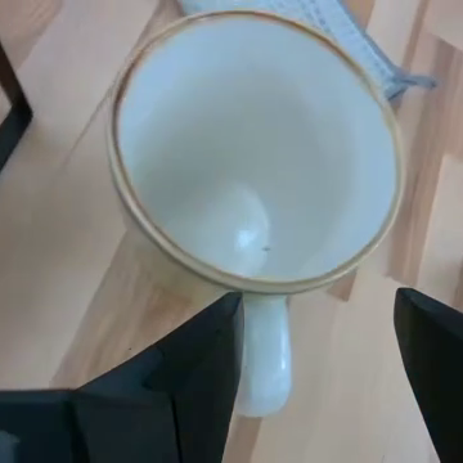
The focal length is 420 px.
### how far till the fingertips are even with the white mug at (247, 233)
110 mm

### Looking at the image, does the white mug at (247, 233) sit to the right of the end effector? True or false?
false

